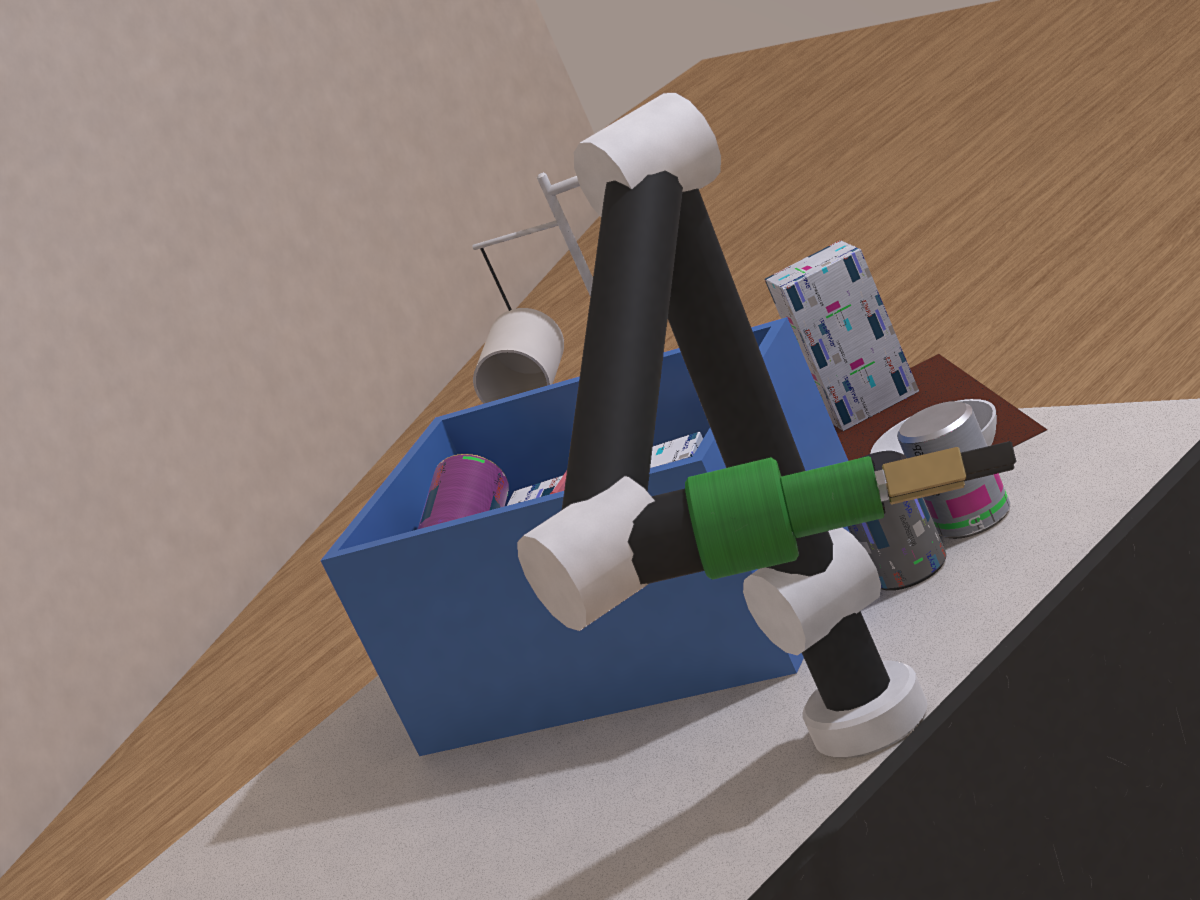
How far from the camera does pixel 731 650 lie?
7.843 ft

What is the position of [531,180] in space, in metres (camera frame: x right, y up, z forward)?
(-0.189, 0.744, 7.409)

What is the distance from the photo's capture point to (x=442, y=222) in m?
6.966

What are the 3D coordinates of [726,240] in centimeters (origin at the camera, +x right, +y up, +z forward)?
(32.7, 54.2, 694.8)

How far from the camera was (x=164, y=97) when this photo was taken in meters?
6.063

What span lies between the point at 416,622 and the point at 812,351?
58.6cm

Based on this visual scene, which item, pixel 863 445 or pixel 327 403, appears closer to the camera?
pixel 863 445

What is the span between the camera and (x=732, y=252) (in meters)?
6.829

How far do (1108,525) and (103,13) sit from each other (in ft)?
13.144

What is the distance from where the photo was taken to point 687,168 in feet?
6.602

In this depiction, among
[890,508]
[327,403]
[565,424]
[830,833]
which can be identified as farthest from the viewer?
[327,403]

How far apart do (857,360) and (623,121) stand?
2.883 ft

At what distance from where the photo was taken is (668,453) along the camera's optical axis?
2.547 m

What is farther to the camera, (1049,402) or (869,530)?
(1049,402)

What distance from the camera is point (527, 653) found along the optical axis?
246.2 centimetres

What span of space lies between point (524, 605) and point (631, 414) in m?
0.582

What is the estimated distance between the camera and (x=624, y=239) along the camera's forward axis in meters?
1.964
